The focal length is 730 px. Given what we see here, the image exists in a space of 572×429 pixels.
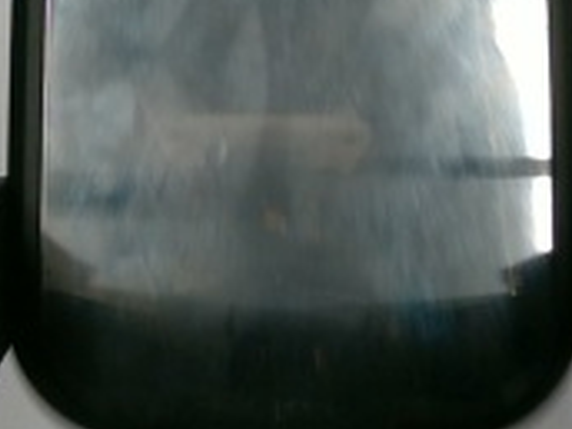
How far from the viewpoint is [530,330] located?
8.0 centimetres

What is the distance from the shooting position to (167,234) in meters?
0.079

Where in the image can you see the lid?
(297, 98)

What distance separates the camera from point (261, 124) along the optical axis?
0.080m

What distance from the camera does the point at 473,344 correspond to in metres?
0.079

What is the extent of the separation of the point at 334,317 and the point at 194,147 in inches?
0.93

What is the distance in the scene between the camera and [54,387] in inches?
3.10

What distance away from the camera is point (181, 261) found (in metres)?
0.079

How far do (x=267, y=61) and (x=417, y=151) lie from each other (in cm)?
1.9

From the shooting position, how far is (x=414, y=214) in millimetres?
80

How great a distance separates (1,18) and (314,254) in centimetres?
13.1

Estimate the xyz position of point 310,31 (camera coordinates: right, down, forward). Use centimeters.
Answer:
(0.3, -2.1, 8.0)

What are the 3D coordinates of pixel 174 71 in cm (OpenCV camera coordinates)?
(-1.3, -1.6, 7.9)

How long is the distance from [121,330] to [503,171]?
0.147 feet

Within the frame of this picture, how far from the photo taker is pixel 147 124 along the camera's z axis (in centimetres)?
7.9
